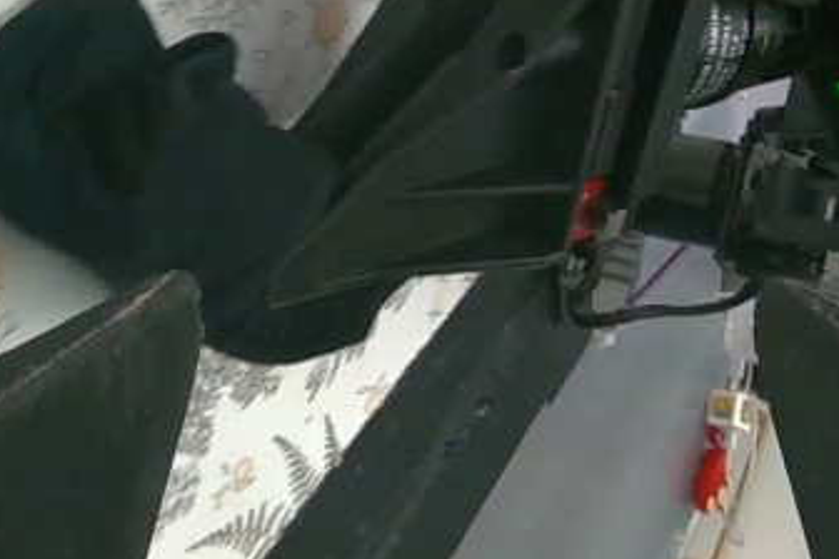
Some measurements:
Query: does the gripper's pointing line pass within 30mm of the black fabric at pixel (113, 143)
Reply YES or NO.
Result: NO.
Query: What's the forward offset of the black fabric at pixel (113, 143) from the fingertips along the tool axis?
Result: 58mm.
